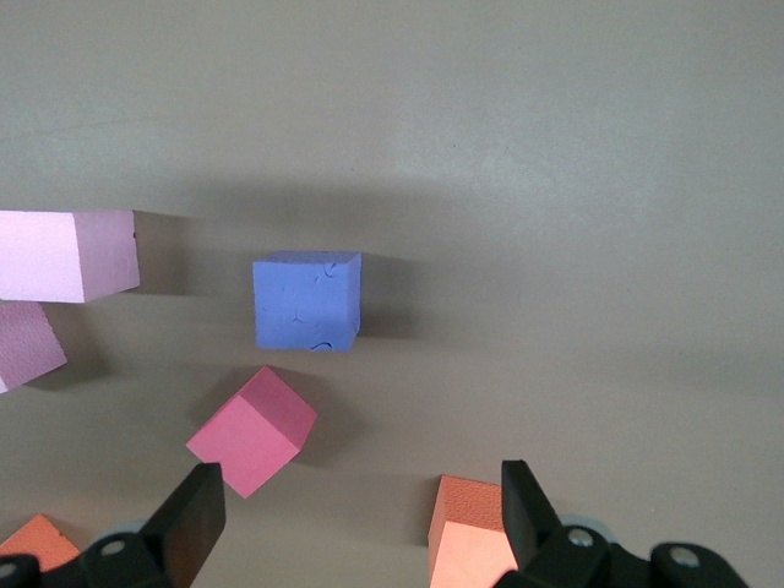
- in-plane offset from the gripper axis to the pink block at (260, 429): Left: 3.2in, down: 2.1in
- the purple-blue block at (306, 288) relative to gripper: Left: 1.7in, up: 1.9in, forward: 5.9in
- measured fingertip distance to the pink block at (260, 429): 7.4in
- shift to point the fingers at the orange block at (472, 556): Right: 2.7in, down: 5.9in
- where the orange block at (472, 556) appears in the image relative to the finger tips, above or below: Below
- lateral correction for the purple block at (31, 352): Left: 10.4in
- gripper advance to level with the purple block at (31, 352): 7.8in
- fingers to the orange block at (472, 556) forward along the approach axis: 6.4in
